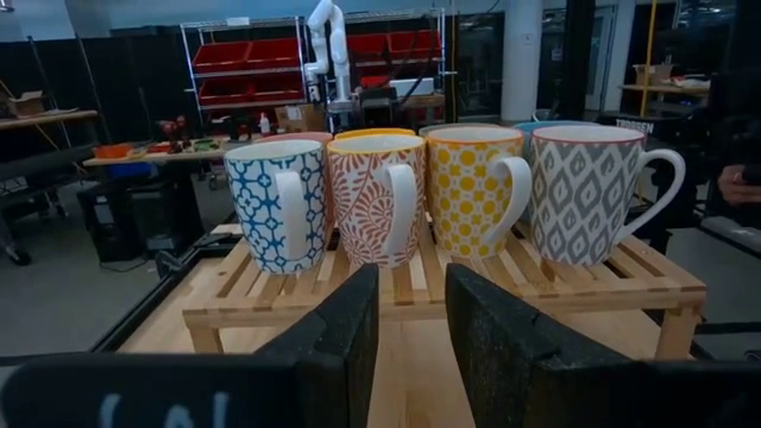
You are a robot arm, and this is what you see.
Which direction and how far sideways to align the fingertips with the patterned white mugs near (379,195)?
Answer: Probably 1.4 centimeters left.
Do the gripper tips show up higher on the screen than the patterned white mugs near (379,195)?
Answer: No.
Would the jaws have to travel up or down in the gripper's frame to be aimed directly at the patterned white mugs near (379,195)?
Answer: It's down.
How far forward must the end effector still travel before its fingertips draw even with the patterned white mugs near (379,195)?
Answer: Looks like 18.9 centimeters.
